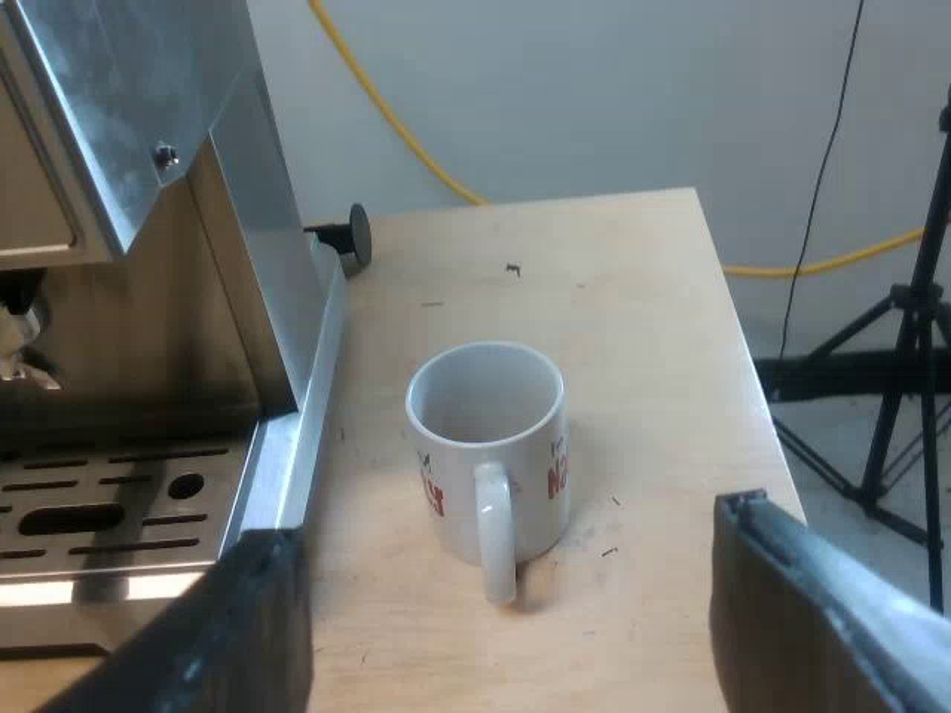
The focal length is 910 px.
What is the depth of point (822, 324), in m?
1.500
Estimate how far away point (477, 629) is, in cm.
46.5
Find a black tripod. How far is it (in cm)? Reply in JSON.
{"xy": [907, 373], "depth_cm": 127.3}
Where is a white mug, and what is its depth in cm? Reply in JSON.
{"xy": [489, 446], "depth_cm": 43.0}
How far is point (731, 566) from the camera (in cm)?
10.9
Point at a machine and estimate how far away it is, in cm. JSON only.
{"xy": [164, 225], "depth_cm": 45.2}
